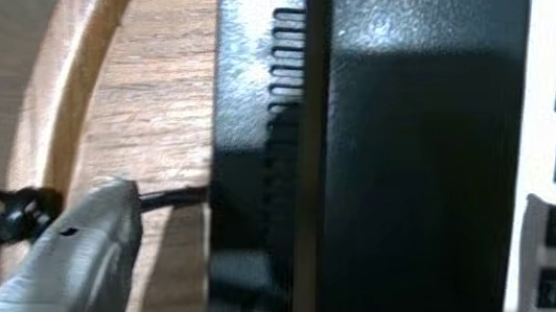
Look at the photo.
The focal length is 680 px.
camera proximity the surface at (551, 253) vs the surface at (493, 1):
The surface at (493, 1).
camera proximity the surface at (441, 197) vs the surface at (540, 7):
The surface at (441, 197).
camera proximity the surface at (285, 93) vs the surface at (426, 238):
The surface at (426, 238).
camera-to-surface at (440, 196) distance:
11.4 cm.
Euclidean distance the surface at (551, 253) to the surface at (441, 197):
5.9 cm.
